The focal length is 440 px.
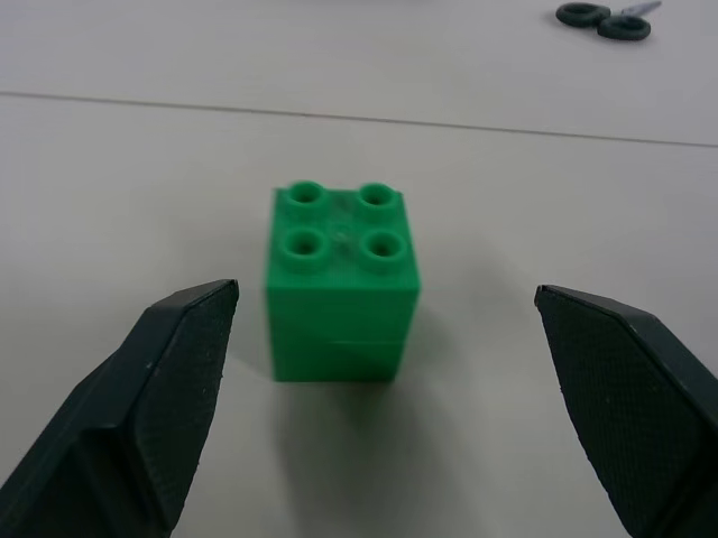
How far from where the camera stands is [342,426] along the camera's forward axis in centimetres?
11.1

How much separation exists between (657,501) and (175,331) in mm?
75

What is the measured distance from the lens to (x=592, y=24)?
332 mm

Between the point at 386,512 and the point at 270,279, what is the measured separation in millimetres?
58

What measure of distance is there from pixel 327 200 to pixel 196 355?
1.99 inches

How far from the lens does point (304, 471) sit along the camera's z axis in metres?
0.10

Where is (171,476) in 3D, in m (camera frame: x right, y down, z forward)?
(-0.028, 0.030, 0.064)

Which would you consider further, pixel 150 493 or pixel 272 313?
pixel 272 313

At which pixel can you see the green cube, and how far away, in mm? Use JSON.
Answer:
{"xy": [341, 281], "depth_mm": 96}

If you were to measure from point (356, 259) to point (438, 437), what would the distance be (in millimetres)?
49

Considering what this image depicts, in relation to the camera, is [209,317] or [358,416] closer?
[209,317]

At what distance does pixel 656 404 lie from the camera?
0.208ft

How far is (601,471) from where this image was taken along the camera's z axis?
7.4 centimetres

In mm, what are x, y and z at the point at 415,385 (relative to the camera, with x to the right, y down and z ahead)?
(15, 31, 119)

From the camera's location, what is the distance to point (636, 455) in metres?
0.07

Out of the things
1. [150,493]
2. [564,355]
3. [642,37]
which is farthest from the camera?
[642,37]

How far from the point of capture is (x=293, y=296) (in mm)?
95

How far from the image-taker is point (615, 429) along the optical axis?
2.82 inches
